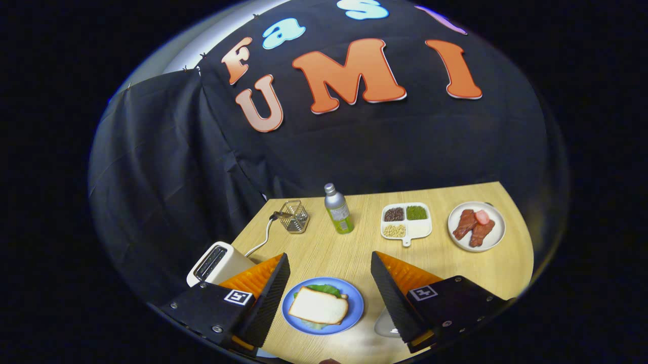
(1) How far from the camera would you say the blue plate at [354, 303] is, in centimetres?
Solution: 29.2 centimetres.
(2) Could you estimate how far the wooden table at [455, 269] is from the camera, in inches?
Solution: 10.7 inches.
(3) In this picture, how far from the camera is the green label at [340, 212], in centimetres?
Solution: 48.1 centimetres.
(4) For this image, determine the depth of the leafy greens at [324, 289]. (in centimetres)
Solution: 34.0 centimetres.
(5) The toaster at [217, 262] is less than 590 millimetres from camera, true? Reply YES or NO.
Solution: YES.
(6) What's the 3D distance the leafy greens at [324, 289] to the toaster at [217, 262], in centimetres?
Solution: 30.2 centimetres.
